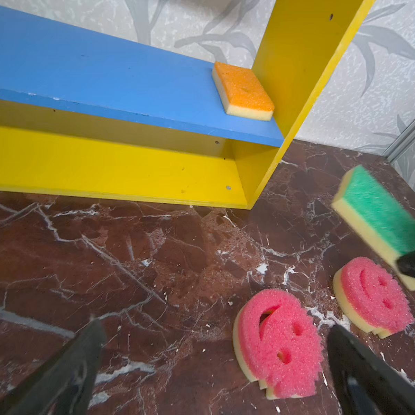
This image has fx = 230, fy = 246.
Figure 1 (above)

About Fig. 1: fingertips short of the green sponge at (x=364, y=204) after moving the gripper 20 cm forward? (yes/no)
no
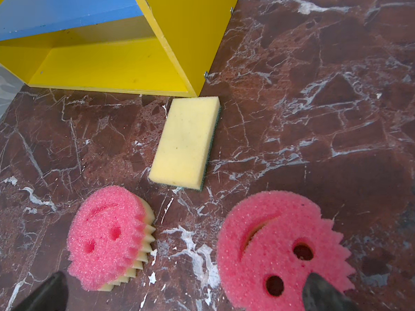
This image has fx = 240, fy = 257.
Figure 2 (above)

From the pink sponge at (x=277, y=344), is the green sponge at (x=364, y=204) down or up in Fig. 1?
up
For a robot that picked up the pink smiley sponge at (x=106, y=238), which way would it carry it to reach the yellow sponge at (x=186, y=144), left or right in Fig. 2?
right
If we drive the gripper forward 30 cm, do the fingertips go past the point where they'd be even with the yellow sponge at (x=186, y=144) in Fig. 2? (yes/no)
yes
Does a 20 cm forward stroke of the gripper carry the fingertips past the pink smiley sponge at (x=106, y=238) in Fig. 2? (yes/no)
yes
